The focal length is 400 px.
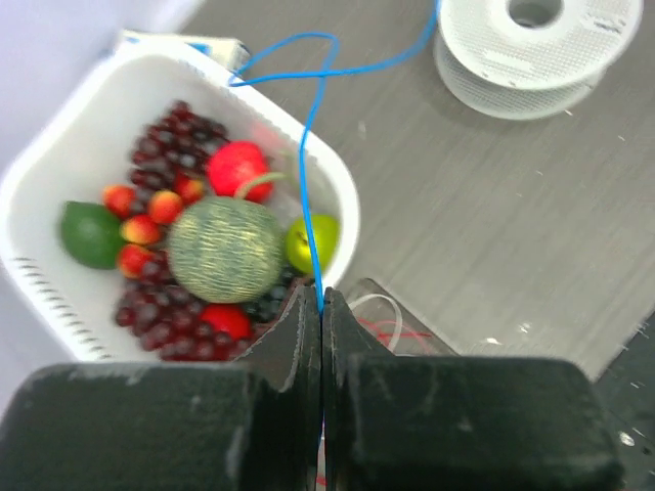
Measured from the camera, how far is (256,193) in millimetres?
457

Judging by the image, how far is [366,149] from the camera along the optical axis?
1.637ft

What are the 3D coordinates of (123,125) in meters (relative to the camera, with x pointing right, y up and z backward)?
(-0.240, 0.143, -0.467)

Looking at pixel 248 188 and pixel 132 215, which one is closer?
pixel 248 188

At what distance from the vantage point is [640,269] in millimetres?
417

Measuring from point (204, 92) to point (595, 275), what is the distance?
0.462 meters

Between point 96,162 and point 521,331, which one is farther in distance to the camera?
point 96,162

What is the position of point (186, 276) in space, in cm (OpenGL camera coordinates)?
(-13.9, -2.8, -39.4)

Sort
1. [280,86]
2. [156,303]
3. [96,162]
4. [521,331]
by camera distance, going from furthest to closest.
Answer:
[280,86] → [96,162] → [521,331] → [156,303]

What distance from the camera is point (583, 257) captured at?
1.409ft

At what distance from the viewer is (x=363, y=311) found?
1.522ft

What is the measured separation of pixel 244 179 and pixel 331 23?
0.268 m

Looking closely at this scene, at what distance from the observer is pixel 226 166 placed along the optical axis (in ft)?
1.458

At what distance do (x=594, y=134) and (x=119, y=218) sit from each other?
0.559 meters

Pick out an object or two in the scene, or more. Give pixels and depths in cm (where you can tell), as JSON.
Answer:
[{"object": "spool", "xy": [532, 46], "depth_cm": 41.4}, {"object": "green striped melon", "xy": [225, 249], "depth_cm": 38.0}, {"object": "basket", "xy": [343, 194], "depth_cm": 33.7}, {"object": "blue cable", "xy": [303, 174]}]

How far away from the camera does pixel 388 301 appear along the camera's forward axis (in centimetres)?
46.0

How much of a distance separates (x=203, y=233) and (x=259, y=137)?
0.116 metres

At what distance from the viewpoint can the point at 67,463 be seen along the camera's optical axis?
3.0 cm
